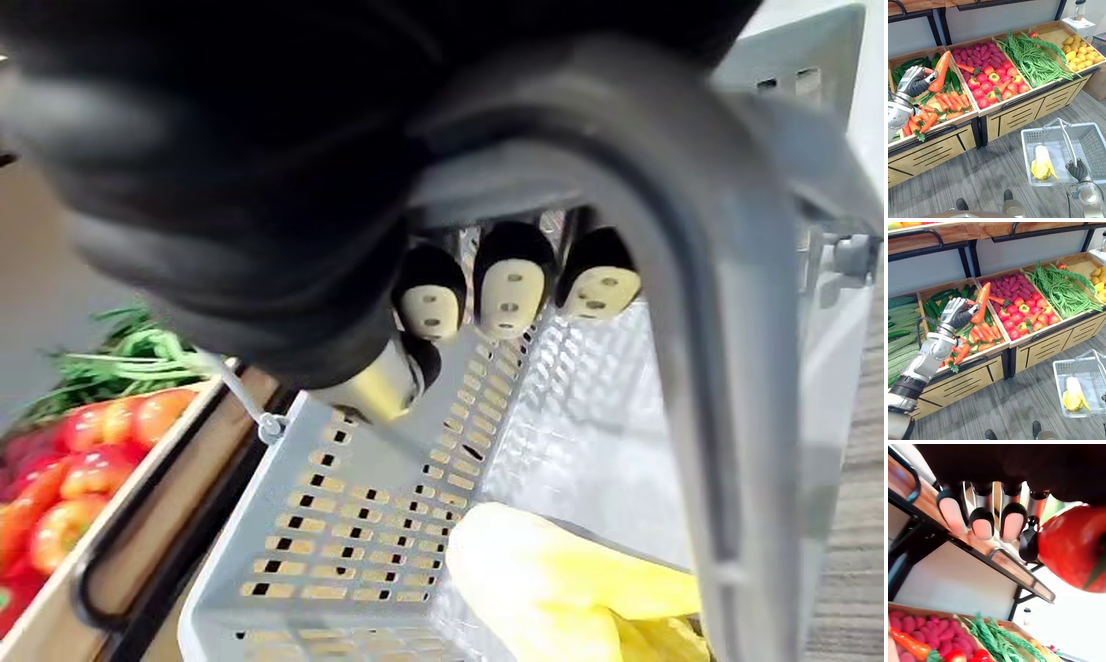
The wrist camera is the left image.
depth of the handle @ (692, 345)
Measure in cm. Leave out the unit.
5.5
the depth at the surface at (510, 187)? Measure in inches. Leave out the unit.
2.5
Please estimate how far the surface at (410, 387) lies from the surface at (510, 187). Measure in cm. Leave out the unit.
5.9
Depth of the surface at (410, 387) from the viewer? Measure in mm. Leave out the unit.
107
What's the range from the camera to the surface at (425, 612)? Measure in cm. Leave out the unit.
32.1
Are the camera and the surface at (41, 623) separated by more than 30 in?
No.
